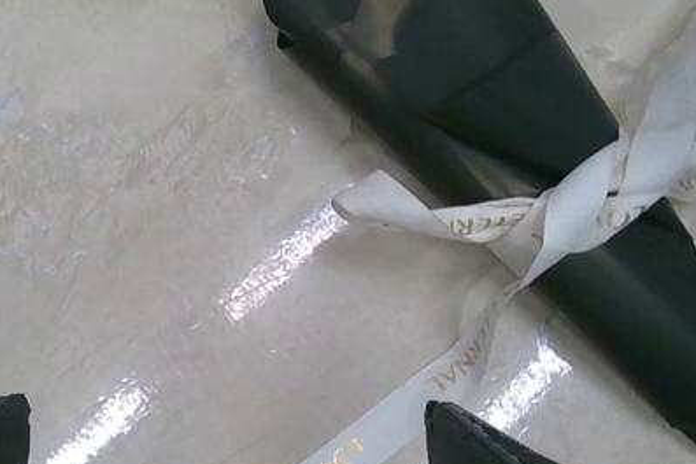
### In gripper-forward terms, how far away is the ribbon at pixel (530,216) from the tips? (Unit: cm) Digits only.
15.6

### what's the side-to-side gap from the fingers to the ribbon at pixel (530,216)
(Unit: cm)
right 13.3

